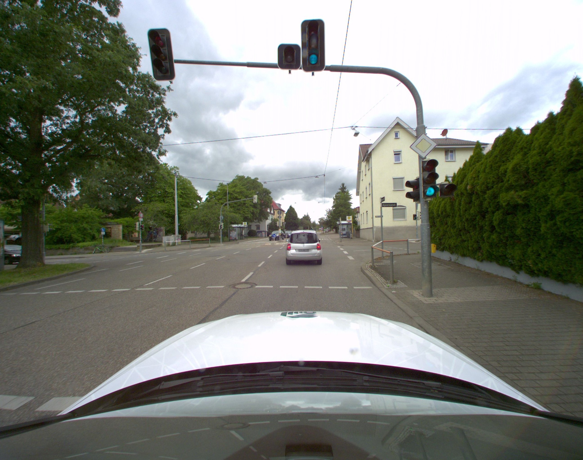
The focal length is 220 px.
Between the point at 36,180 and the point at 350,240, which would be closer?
the point at 36,180

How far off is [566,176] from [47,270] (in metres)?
16.8

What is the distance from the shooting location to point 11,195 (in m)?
9.13

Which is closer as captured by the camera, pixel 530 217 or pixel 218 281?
pixel 530 217

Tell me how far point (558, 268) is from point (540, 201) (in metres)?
1.27

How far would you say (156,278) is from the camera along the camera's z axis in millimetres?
7814

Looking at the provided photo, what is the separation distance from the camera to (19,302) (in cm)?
548

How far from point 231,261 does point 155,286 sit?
5064 millimetres

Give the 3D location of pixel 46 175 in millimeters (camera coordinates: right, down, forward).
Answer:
(-11338, -2371, 9937)

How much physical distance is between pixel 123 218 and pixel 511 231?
49742 millimetres

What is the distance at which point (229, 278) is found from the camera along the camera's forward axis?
24.0 ft

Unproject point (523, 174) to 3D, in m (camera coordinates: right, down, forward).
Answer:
(4.68, -1.10, 4.47)

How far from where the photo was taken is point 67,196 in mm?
11103

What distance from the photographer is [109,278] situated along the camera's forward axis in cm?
834

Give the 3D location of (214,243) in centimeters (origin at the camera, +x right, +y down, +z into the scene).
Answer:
(-1202, 221, 3234)

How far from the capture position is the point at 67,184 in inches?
398

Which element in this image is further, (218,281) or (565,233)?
(218,281)

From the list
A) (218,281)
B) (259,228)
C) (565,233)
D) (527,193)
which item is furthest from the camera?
(259,228)

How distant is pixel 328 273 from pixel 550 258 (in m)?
5.32

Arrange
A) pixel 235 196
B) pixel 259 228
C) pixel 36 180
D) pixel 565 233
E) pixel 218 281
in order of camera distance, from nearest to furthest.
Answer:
pixel 565 233 → pixel 218 281 → pixel 36 180 → pixel 235 196 → pixel 259 228

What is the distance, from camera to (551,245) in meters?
4.06

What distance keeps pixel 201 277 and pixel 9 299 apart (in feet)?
15.4

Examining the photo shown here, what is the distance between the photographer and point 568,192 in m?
3.64
